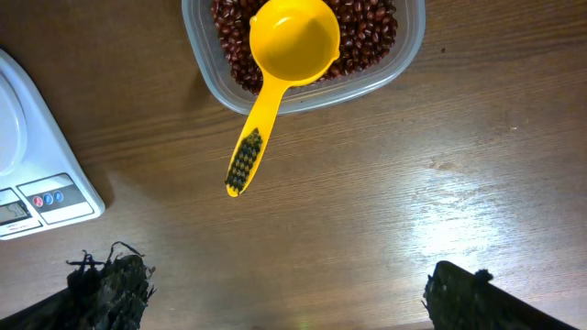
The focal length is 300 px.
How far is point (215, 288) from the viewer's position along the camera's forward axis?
0.383 m

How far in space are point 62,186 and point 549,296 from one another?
57.3 centimetres

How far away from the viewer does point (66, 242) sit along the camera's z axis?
376 millimetres

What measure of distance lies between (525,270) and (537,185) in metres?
0.107

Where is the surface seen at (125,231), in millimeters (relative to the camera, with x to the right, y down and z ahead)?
(-204, 82, 364)

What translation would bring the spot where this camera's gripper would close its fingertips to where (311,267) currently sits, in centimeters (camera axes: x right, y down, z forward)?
(2.5, 9.0, 26.5)

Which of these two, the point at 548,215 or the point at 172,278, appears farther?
the point at 172,278

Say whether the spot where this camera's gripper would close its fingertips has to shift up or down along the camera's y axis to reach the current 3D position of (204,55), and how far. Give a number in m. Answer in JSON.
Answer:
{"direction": "up", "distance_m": 0.114}

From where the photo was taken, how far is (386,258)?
1.141 feet

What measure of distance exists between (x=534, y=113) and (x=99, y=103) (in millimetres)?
435

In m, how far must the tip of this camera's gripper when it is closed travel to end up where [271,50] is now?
0.173

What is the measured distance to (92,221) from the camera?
362mm

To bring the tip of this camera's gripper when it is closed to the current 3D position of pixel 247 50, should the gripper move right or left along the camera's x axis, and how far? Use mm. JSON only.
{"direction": "left", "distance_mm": 36}

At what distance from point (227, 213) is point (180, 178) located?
65 mm

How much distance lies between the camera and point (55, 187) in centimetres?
32.5

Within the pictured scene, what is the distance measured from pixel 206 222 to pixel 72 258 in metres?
0.197

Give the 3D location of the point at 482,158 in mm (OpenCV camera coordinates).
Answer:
(194, -6, 299)

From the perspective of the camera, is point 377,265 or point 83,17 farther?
point 377,265

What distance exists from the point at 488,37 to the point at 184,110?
0.295 metres

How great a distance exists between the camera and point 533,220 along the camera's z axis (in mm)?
318

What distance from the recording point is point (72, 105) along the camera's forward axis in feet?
1.030

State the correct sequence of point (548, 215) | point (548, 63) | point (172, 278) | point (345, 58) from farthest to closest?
point (172, 278) → point (548, 215) → point (548, 63) → point (345, 58)

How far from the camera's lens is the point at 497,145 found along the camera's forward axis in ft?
0.965

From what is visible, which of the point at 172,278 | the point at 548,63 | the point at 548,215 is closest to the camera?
the point at 548,63

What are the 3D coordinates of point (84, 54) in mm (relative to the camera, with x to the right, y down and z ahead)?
(-206, -110, 295)

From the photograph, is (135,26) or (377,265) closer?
(135,26)

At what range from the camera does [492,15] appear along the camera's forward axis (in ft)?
0.844
